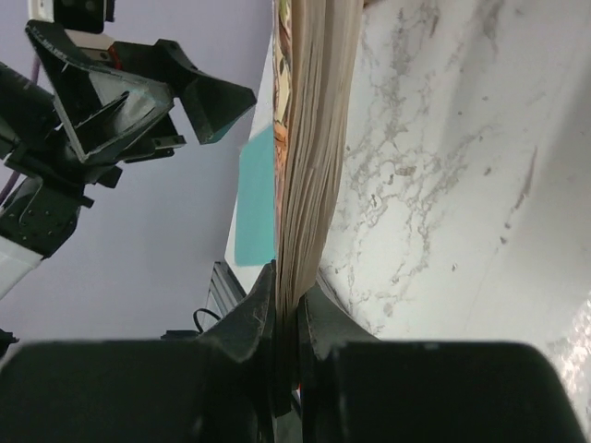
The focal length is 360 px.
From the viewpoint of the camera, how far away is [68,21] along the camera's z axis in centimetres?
28.8

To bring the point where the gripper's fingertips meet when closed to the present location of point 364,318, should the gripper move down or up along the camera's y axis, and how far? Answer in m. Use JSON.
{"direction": "down", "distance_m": 0.081}

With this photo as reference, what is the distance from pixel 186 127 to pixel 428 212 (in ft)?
1.871

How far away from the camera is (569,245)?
0.219 meters

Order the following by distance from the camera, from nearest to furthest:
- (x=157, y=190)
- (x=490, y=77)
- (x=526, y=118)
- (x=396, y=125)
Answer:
(x=526, y=118) → (x=490, y=77) → (x=396, y=125) → (x=157, y=190)

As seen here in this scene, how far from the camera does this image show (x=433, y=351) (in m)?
0.033

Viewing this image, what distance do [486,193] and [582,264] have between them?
8.0 centimetres

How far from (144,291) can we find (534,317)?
2.567ft

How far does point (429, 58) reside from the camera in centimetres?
33.5

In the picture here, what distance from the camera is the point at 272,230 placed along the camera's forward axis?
0.603m

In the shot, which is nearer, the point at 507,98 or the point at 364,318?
the point at 507,98

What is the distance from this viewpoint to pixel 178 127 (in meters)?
0.734

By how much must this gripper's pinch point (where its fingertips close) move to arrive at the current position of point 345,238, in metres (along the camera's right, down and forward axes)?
(0.063, -0.002, 0.274)

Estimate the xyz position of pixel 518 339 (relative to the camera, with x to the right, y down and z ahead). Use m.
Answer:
(0.151, 0.078, 0.240)

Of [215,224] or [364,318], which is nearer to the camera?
[364,318]

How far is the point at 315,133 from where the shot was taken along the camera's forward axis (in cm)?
10.0

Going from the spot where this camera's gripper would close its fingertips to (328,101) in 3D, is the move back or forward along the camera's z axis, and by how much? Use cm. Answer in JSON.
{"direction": "back", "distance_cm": 5.0}

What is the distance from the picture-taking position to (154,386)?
3.1 centimetres

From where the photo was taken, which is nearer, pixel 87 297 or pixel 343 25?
pixel 343 25

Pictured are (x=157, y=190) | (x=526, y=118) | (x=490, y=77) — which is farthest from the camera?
(x=157, y=190)

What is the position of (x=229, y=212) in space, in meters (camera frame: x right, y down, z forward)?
(-0.150, -0.023, 0.849)

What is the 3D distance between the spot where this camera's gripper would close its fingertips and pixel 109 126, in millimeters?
178

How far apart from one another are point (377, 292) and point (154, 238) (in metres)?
0.583

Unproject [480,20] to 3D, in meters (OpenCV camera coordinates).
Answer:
(0.152, -0.164, 0.291)

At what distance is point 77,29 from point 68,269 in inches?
23.23

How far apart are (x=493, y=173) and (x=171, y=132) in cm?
27.0

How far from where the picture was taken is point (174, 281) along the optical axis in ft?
2.789
